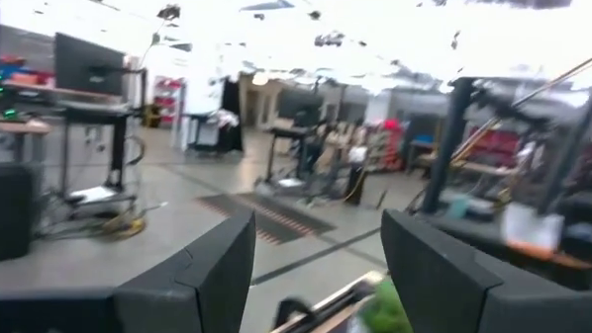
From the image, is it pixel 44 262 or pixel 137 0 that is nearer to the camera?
pixel 44 262

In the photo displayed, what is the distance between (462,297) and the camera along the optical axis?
65 mm

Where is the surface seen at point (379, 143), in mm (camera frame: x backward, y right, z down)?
(-5359, 1390, -378)

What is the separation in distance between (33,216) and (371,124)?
454.9cm

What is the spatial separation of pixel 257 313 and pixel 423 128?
434.7 centimetres

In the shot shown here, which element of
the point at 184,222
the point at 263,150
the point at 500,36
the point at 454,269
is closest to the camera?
the point at 454,269

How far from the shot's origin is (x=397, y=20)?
4441 mm

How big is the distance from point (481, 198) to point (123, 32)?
17.280 ft

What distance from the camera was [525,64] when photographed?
4093 millimetres

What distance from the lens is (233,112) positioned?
5213 mm

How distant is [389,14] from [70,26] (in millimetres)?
4327

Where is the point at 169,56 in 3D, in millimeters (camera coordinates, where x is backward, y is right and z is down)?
(-5069, -2018, -1756)

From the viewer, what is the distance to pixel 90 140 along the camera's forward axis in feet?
13.813

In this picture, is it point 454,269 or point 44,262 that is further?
point 44,262

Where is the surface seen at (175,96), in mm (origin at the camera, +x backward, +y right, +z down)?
(-5376, -2034, -1187)

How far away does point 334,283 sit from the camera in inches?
93.13

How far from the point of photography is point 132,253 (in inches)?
89.26

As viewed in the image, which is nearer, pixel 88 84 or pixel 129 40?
pixel 88 84

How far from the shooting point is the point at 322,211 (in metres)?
4.004

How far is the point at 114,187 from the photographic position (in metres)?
3.092

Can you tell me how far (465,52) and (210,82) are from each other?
386.7 centimetres

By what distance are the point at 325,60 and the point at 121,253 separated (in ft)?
13.577

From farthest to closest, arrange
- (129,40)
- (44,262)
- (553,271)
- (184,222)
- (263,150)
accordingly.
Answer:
(263,150)
(129,40)
(184,222)
(44,262)
(553,271)
